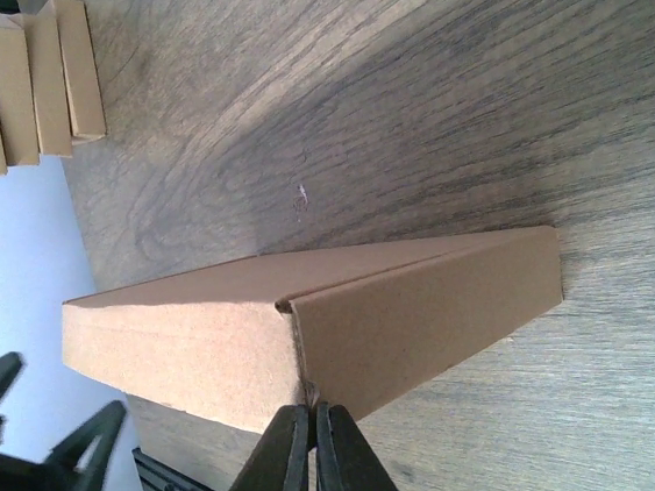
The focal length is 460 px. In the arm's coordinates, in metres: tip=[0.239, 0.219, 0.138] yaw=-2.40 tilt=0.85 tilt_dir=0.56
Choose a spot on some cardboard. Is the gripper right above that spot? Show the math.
Cardboard: pixel (230, 342)
Spot straight below the gripper: (406, 378)
Offset right in the image ≈ -0.026 m
Offset up in the image ≈ 0.012 m
Image right, in the arm's axes = (cos(yaw), sin(yaw)) = (cos(-2.40), sin(-2.40)) = (-0.737, -0.675)
Image up, in the arm's axes = (-sin(yaw), cos(yaw)) = (0.675, -0.737)
Move = offset right × image right + offset up × image up = -0.026 × (-0.737, -0.675) + 0.012 × (0.675, -0.737) = (0.027, 0.009) m
Target = tip + move = (0.239, 0.219) + (0.027, 0.009) = (0.266, 0.228) m
Distance to move = √(0.027² + 0.009²) = 0.028 m
Lined up (within 0.02 m)? 0.028 ≥ 0.02, so no
